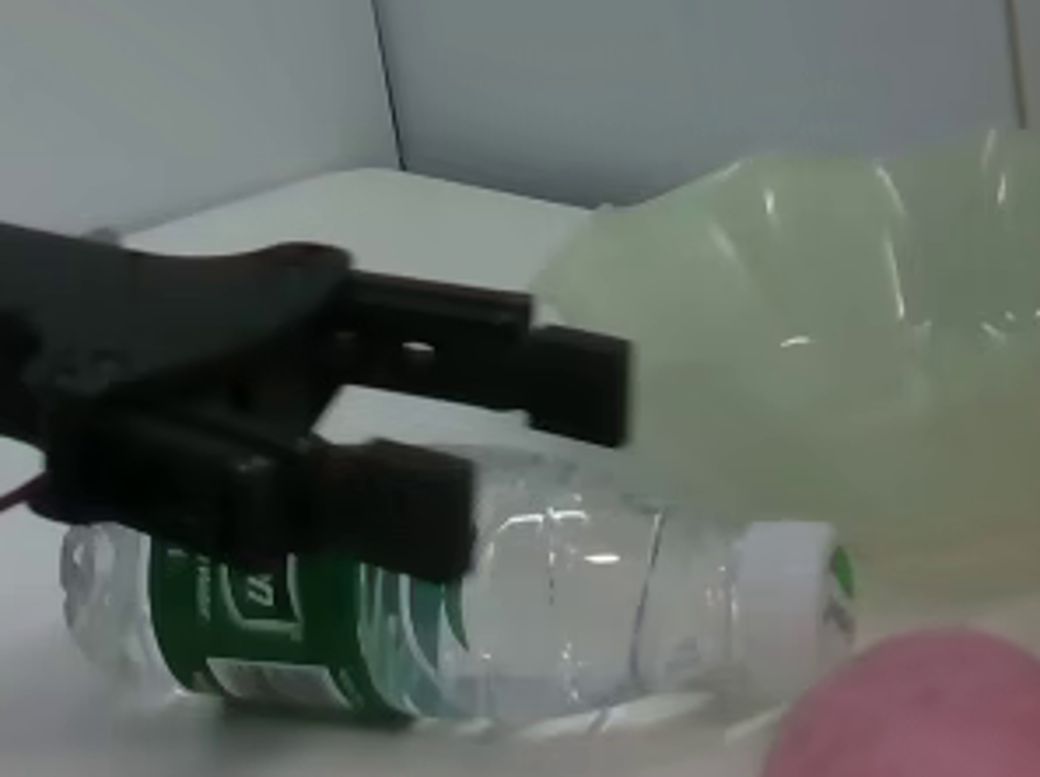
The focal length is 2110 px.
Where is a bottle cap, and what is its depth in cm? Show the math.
Location: (793, 589)
Edge pixels: (737, 612), (852, 612)
Span in pixels = 852 - 737 = 115 px
Physical span ≈ 2.3 cm
Depth = focal length * physical span / span in pixels = 2110 * 2.3 / 115 = 42.2 cm
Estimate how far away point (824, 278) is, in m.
0.639
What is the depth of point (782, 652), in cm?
42.5
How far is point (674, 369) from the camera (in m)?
0.525
